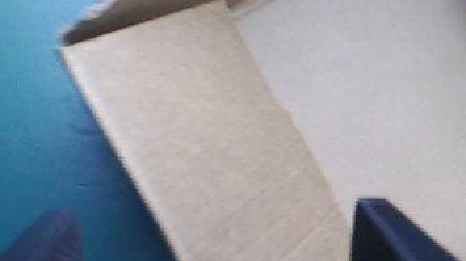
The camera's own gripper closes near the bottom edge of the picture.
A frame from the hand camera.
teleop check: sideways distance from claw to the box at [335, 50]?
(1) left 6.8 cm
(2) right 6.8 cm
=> (2) right 6.8 cm
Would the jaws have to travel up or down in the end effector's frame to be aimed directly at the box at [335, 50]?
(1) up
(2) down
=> (2) down
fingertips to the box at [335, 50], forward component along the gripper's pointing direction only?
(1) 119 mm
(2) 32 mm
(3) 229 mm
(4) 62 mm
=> (3) 229 mm
